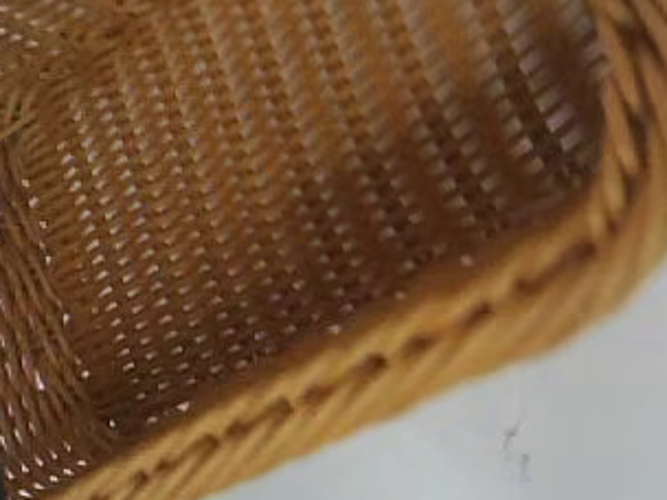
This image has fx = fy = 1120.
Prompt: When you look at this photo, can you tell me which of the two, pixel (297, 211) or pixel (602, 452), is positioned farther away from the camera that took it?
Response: Farther: pixel (297, 211)

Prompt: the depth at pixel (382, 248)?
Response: About 34.8 cm from the camera.

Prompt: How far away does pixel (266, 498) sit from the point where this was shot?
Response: 39.1 cm.

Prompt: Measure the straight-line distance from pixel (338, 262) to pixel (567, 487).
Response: 9.9 cm or so.

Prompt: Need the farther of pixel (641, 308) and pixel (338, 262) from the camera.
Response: The farther one is pixel (338, 262).

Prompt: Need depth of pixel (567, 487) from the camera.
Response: 32.1 cm from the camera.

